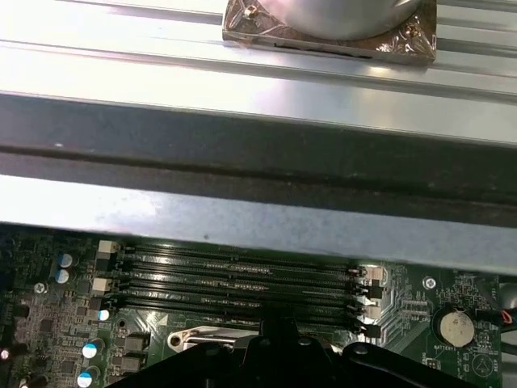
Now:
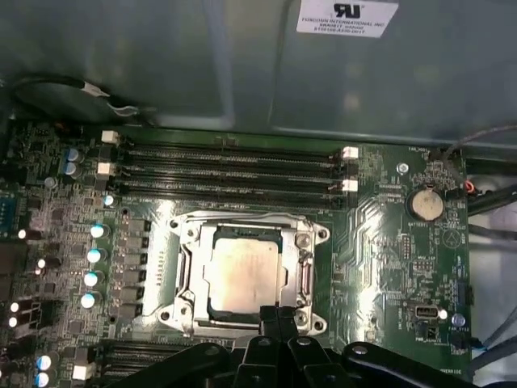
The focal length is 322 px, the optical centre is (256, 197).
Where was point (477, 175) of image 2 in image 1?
[508, 283]
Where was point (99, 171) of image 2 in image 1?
[95, 287]
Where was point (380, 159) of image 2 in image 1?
[405, 271]
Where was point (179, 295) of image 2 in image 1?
out of view
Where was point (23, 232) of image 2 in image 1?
[6, 352]
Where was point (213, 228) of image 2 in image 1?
hidden
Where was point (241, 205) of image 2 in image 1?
[250, 321]
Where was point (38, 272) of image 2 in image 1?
out of view
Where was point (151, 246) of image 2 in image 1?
hidden
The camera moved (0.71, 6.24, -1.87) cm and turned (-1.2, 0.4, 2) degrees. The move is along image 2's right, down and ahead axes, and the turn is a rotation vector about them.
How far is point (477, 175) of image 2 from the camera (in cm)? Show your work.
Match in image 1: (508, 283)
Lens distortion: small
Corrected for the turn = (508, 283) rotated by (1.2, -0.4, -2) degrees = (506, 267)
Disparity in y = 267 - 175 = 92 px
Pixels from centre = 267 - 197 = 70 px
Depth = (focal length * move down - pixels from centre * move ahead) / disparity = (322 * 6.24 - 70 * (-1.87)) / 92 = (2009.28 - (-130.9)) / 92 = 2140.18 / 92 = 23.3 cm
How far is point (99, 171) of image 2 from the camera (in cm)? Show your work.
Match in image 1: (95, 287)
Lens distortion: small
Corrected for the turn = (95, 287) rotated by (1.2, -0.4, -2) degrees = (96, 286)
Disparity in y = 286 - 171 = 115 px
Pixels from centre = 286 - 197 = 89 px
Depth = (focal length * move down - pixels from centre * move ahead) / disparity = (322 * 6.24 - 89 * (-1.87)) / 115 = (2009.28 - (-166.43)) / 115 = 2175.71 / 115 = 18.9 cm
